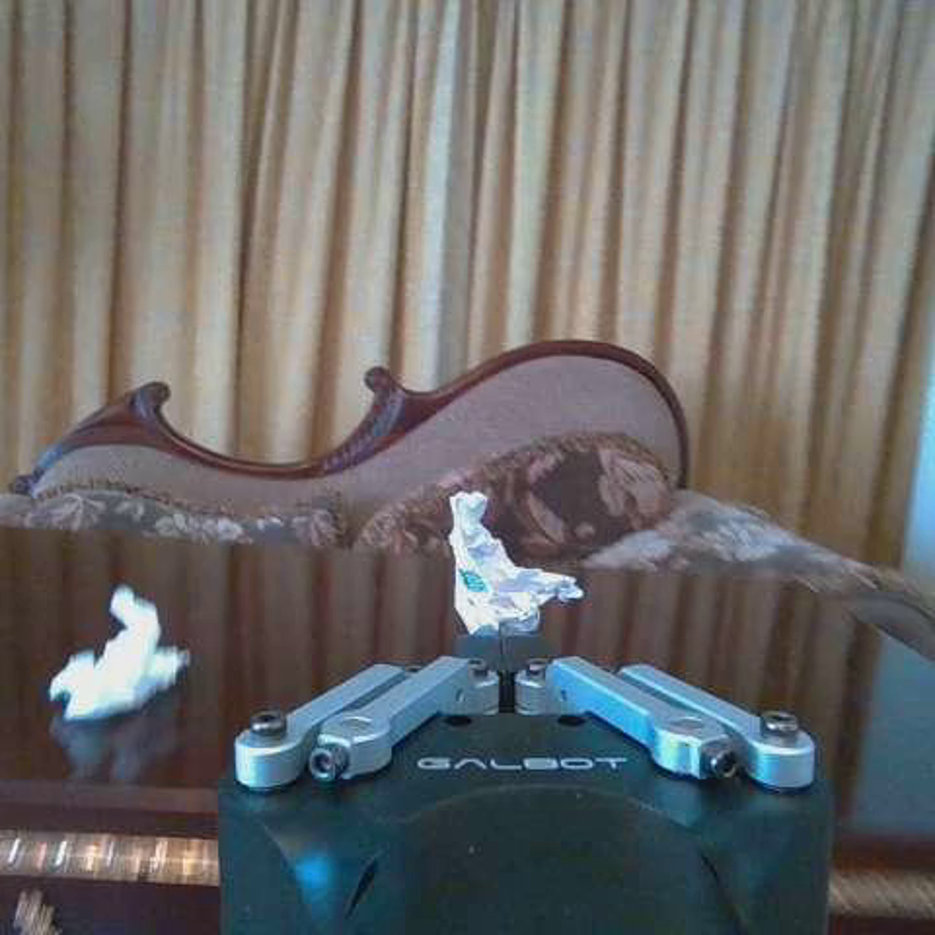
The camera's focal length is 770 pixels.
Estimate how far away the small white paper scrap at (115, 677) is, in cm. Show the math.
True size ≈ 6.3 cm
Edges: (88, 717), (157, 618)
Size in pixels = sqrt((157 - 88)^2 + (717 - 618)^2) = 121 px
Depth = focal length * true size / size in pixels = 770 * 6.3 / 121 = 40.1 cm
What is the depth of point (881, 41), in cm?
241.9
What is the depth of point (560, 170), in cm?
243.0
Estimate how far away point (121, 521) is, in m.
1.64
